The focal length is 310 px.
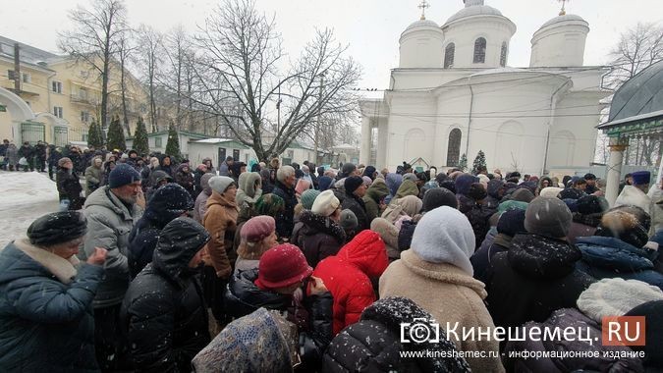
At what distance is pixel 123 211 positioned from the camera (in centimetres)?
276

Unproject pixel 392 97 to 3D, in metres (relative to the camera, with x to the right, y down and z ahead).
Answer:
(5.57, -8.14, 28.19)

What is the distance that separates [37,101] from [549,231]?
151 ft

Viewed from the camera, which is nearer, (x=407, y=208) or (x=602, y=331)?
(x=602, y=331)

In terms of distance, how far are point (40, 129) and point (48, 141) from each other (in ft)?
15.9

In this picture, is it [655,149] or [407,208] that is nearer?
[407,208]

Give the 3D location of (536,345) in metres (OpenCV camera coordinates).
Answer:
(1.00, 0.77, 1.50)

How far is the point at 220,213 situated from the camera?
3.40 metres

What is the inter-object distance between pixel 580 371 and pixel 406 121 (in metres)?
27.7

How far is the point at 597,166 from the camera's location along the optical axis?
2031 cm

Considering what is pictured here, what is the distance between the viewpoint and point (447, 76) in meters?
28.1

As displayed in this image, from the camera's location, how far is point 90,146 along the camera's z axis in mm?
21812

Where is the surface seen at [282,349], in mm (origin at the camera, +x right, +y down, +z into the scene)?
(-176, 587, 1105)

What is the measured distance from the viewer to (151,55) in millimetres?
31328

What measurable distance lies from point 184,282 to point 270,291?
0.56m

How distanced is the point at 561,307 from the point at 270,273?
1.74 m

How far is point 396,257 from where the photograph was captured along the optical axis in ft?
10.1

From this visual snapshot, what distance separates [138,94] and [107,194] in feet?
132

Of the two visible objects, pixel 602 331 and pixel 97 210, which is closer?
pixel 602 331

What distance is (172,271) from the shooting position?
1770mm

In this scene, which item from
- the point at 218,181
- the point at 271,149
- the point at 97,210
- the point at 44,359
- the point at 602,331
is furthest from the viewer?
the point at 271,149

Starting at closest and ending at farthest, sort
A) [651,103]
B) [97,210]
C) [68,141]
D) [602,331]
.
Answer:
[602,331]
[97,210]
[651,103]
[68,141]

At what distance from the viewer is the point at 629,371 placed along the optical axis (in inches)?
45.4
